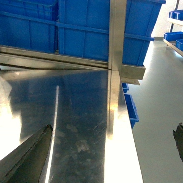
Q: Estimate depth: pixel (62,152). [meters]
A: 0.334 meters
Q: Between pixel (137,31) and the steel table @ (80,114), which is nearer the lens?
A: the steel table @ (80,114)
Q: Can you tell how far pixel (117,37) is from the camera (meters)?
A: 0.669 meters
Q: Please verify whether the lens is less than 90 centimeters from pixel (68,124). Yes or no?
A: yes
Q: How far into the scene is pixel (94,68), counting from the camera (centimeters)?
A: 77.8 centimeters
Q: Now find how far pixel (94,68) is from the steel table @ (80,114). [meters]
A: 0.376 meters
